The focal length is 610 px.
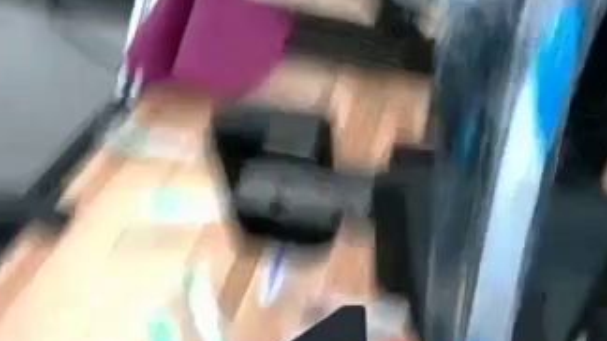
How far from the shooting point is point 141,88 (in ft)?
1.708

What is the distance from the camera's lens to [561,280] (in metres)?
0.138

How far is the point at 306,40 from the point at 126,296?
30.9 centimetres

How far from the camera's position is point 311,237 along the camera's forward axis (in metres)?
0.206

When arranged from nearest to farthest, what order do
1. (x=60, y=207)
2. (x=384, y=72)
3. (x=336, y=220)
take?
(x=336, y=220)
(x=60, y=207)
(x=384, y=72)

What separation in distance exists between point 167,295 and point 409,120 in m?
0.256

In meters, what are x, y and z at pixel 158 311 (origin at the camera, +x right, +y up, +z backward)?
(-0.082, -0.082, -0.365)

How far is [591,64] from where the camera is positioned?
14.6 centimetres

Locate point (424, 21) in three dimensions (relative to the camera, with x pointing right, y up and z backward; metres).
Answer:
(0.111, 0.135, -0.556)

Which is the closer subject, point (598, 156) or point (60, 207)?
point (598, 156)

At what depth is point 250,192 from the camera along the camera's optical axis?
19.3 cm

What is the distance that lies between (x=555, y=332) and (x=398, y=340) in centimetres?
22.3

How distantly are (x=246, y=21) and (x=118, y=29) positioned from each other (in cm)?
15.3

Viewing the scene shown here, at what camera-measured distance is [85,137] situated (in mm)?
484

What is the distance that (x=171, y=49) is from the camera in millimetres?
512

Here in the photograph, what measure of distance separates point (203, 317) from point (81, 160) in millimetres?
168

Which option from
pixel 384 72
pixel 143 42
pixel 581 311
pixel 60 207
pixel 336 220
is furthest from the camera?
pixel 384 72

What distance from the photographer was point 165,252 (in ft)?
1.311

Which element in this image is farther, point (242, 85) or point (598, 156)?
point (242, 85)

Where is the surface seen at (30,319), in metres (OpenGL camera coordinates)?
(-0.147, -0.083, -0.360)

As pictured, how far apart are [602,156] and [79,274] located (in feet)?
1.046

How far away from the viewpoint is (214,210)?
0.429 metres

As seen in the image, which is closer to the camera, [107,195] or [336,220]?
[336,220]
